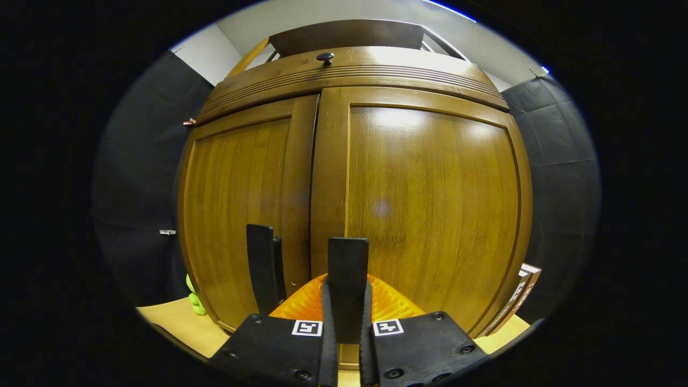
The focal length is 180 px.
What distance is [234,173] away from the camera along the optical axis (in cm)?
19.5

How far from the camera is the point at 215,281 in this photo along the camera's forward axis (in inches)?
7.72

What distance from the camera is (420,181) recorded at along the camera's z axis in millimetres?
155

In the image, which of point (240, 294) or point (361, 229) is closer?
point (361, 229)

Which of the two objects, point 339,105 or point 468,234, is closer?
point 468,234

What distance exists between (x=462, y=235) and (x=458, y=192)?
0.051 meters

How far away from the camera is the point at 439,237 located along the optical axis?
150mm

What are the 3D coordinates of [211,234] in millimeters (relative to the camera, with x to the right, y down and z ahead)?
(-202, 63, 197)

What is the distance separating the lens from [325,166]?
6.55 inches

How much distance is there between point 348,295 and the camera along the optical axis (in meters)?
0.107

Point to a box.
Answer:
[520, 293]

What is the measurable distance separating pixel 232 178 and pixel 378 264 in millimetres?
216

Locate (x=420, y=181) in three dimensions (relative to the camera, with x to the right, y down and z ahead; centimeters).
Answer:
(7.3, -1.7, 15.5)

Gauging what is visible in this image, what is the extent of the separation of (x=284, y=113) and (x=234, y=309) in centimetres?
36.4

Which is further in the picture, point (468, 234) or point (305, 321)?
point (468, 234)

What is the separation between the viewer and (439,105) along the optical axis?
0.494ft

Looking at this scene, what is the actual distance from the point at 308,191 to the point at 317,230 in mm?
47

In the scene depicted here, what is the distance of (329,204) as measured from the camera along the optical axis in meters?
0.164
